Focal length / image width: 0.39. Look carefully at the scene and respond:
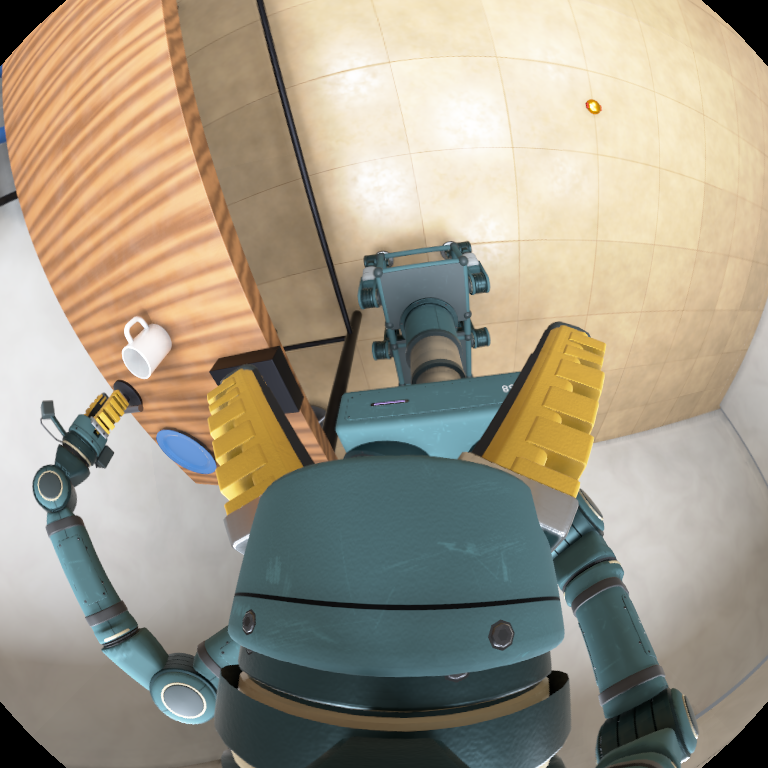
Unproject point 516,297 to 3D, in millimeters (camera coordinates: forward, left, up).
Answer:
(1404, -684, 446)

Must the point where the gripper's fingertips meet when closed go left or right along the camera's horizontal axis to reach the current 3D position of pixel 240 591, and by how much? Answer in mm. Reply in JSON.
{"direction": "left", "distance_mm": 31}

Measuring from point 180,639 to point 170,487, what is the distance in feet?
3.018

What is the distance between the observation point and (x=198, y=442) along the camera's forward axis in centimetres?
74.5

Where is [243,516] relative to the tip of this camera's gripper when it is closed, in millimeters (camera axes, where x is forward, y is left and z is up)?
(-59, 38, -35)

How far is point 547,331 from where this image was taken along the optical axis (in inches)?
3.79

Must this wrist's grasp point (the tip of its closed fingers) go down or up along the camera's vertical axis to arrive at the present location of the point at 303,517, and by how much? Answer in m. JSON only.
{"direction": "down", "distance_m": 0.025}

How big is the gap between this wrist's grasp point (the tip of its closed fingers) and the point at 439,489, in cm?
7.9

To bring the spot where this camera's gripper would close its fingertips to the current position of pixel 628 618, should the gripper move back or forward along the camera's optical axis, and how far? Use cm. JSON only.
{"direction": "forward", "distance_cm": 5.9}

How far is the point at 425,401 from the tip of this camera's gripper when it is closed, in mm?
391

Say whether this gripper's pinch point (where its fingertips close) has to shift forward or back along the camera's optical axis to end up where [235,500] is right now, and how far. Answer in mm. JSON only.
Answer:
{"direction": "back", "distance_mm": 54}

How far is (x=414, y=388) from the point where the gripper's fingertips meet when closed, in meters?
0.417

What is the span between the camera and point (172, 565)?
114.2cm

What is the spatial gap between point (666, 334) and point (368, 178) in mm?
2140

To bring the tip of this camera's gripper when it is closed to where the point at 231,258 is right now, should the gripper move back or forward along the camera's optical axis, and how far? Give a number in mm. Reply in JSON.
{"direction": "forward", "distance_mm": 295}

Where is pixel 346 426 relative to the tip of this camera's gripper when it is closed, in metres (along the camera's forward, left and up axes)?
(0.380, 0.069, -0.076)

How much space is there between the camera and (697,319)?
1.295 metres

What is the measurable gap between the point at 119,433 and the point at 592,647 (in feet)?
5.655

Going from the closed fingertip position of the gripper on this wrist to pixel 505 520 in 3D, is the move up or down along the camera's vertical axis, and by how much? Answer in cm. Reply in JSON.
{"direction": "down", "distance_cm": 2.6}

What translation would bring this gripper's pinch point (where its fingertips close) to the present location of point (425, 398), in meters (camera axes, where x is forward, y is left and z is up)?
(0.390, -0.064, -0.029)
